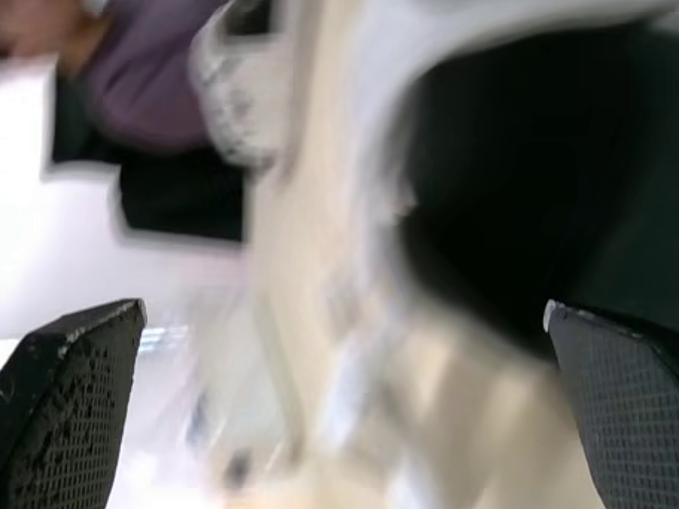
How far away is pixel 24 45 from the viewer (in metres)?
0.860

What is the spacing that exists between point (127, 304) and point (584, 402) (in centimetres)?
7.4

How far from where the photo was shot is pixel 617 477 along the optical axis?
83 millimetres

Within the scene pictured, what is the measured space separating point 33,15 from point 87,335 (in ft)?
3.137

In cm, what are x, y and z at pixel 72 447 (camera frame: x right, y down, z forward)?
(-3.2, 2.3, 6.7)

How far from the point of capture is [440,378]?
244 mm

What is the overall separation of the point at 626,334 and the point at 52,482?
7.5 cm

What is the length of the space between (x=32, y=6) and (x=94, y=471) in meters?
0.965

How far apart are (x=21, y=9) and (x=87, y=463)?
0.970 metres

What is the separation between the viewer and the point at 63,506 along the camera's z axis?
6.4 centimetres

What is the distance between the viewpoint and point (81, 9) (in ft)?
2.822

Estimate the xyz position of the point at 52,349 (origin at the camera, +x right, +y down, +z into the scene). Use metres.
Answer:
(-0.035, 0.011, 0.067)

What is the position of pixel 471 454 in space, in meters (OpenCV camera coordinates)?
(0.051, 0.077, 0.227)

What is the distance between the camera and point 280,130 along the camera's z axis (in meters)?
0.481

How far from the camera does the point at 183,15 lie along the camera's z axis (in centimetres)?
86.9

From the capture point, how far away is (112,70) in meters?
0.876

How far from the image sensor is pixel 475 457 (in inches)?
8.81

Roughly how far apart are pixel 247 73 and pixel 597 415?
1.320 ft
